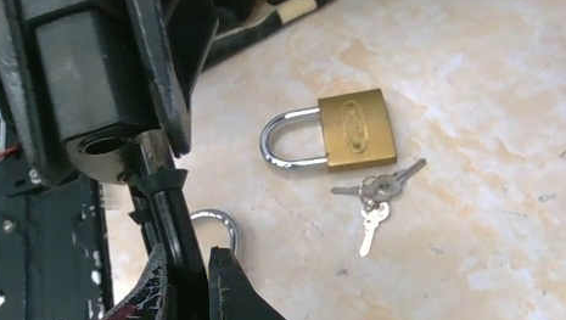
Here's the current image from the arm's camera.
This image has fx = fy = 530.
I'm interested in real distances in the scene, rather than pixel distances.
Between the spot at x=555, y=34 and the spot at x=15, y=259, how far is it? Roughly is fine. 47 cm
camera to the spot at x=315, y=122 distance pls
Roughly is fine. 44 cm
What is the depth value of the spot at x=291, y=275? Roughly is fine. 37 cm
